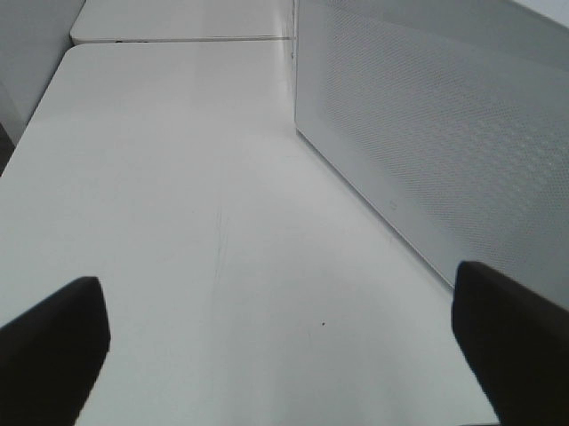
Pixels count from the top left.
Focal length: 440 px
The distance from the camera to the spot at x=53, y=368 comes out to 10 cm.
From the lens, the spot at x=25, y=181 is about 50 cm away.
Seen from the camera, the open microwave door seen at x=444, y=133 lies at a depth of 33 cm.
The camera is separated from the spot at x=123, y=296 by 40 cm.
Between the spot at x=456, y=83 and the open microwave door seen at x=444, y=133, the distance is 4 cm.
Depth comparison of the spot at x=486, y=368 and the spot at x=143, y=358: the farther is the spot at x=143, y=358.
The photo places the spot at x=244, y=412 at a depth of 33 cm.
